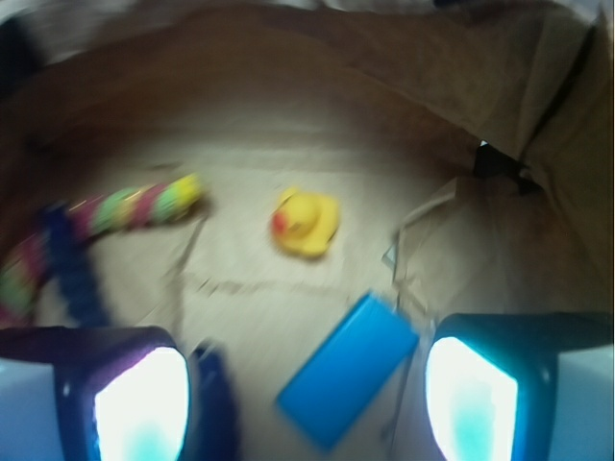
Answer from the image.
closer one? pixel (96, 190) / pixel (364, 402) Pixel (364, 402)
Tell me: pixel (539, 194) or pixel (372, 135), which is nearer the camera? Pixel (539, 194)
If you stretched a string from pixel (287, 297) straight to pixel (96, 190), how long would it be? Roughly 11.2 cm
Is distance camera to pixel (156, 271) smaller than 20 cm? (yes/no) Yes
